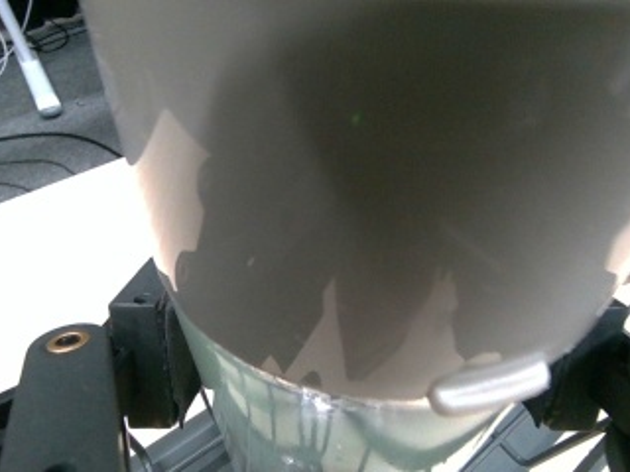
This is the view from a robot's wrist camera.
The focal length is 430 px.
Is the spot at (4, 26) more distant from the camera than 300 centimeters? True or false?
False.
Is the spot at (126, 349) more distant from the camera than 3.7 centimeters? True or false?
True.
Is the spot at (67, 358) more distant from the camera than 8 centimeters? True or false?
False.
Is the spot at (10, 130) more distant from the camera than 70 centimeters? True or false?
True.
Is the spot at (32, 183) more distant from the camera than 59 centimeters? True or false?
True.
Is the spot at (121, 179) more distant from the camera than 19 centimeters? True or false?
True.
